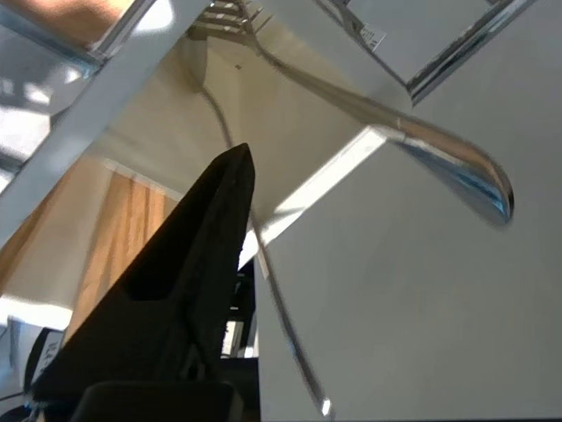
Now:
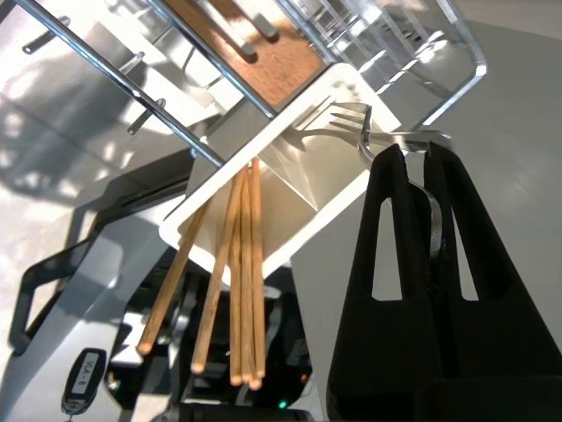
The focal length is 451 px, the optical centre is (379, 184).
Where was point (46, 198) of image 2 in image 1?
[15, 106]
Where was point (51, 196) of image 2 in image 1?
[20, 103]
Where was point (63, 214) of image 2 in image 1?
[39, 122]
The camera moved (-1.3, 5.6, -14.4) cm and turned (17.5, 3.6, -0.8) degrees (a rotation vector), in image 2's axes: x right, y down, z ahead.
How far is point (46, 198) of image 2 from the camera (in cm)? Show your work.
Match in image 1: (15, 106)
Lens distortion: small
With the camera's turn undone = (15, 106) rotated by (-17.5, -3.6, 0.8) degrees = (-31, 239)
Disparity in x = -31 - 46 = -77 px
Pixels from centre = -31 - 379 = -410 px
Depth = (focal length * move right - pixels from centre * move ahead) / disparity = (451 * (-1.3) - (-410) * (-14.4)) / (-77) = (-586.3 - 5904) / (-77) = -6490.3 / (-77) = 84.3 cm
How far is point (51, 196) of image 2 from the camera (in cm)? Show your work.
Match in image 1: (20, 103)
Lens distortion: small
With the camera's turn undone = (20, 103) rotated by (-17.5, -3.6, 0.8) degrees = (-25, 236)
Disparity in x = -25 - 51 = -76 px
Pixels from centre = -25 - 379 = -404 px
Depth = (focal length * move right - pixels from centre * move ahead) / disparity = (451 * (-1.3) - (-404) * (-14.4)) / (-76) = (-586.3 - 5817.6) / (-76) = -6403.9 / (-76) = 84.3 cm
